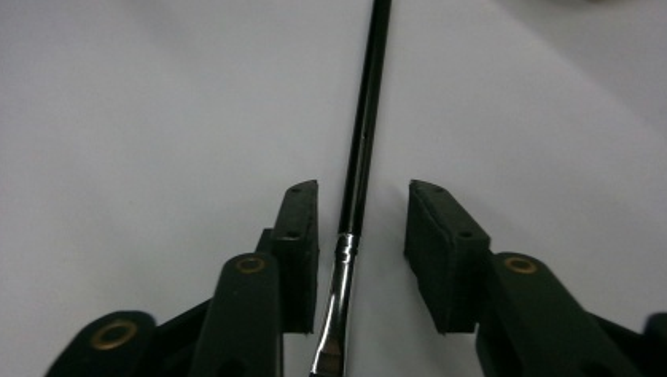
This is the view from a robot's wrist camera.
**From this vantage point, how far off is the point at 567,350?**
Somewhere near 4.9 cm.

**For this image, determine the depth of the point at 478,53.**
Somewhere near 13.1 cm.

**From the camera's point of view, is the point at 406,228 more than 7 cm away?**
Yes.

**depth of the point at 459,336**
About 10.2 cm from the camera.

